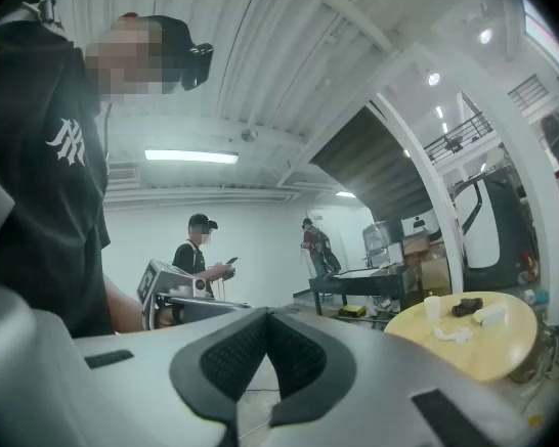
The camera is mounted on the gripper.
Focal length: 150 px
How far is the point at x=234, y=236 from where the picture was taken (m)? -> 2.90
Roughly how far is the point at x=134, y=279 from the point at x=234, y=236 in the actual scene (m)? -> 1.96
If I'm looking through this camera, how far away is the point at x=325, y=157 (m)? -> 2.49
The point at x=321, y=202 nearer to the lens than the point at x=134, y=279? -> no
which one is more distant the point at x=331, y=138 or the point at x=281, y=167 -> point at x=281, y=167
